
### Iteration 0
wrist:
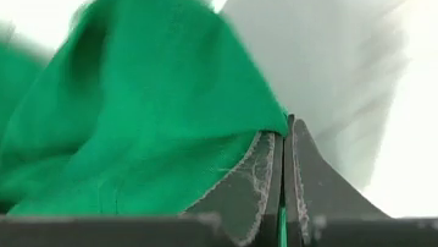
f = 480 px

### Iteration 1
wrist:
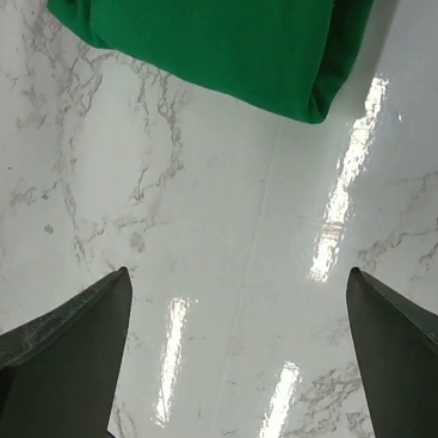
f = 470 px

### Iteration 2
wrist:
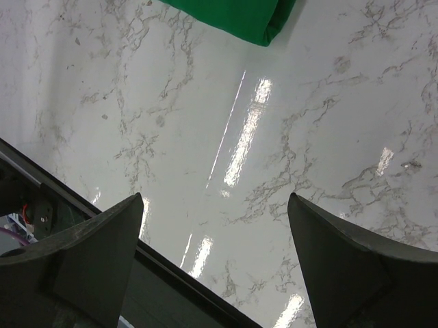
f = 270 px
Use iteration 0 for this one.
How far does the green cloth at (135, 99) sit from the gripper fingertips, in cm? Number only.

10.0

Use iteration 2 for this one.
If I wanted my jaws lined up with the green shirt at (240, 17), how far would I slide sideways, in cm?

right: 2.1

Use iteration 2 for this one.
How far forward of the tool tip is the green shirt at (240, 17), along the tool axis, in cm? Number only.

14.9

